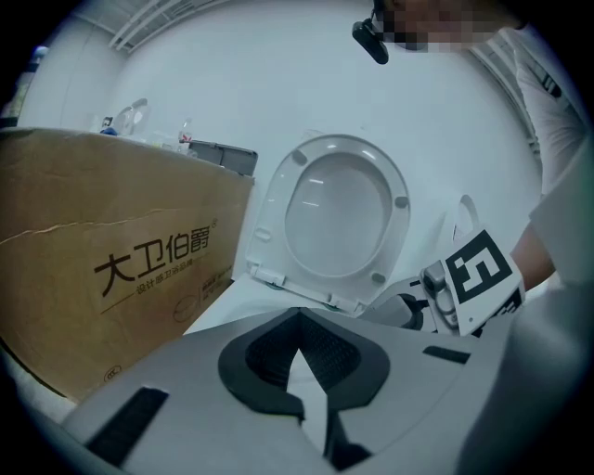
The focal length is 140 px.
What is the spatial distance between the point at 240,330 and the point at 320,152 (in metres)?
0.350

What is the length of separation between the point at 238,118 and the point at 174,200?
568 millimetres

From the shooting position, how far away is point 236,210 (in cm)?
54.7

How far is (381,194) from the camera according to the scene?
302 millimetres

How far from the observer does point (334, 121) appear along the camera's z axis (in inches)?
19.98

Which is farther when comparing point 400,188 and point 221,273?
point 221,273

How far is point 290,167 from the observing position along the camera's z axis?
0.302 meters

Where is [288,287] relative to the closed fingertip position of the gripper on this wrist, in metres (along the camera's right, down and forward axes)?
(-0.031, 0.074, 0.242)

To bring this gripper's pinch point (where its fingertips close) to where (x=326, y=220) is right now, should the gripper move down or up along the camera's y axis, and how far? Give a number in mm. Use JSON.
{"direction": "up", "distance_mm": 96}

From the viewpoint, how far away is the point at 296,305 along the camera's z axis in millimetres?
327

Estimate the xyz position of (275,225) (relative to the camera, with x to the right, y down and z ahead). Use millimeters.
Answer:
(-51, -28, 319)

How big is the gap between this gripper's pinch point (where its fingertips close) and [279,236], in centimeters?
22.5

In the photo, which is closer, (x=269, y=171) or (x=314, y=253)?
(x=314, y=253)

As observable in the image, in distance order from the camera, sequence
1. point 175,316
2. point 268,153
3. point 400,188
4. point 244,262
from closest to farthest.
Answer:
point 400,188 < point 175,316 < point 268,153 < point 244,262

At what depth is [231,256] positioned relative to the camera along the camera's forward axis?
65.4cm

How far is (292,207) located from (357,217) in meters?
0.157

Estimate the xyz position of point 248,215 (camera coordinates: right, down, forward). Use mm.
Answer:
(-231, -107, 638)

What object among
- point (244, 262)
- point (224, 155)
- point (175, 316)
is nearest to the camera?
point (175, 316)

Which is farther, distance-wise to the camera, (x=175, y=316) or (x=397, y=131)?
(x=397, y=131)

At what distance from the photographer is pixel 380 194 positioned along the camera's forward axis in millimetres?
304

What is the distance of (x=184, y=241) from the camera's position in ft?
1.053

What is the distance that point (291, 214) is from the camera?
324 mm

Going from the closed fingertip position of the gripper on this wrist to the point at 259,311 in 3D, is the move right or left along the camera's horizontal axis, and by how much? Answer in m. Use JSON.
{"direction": "left", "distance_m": 0.100}

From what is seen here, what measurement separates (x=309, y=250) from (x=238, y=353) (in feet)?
0.951

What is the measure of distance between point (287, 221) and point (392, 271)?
0.286m

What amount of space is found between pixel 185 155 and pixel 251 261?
285 mm

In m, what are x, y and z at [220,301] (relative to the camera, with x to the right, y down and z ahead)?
(-0.157, 0.129, 0.252)
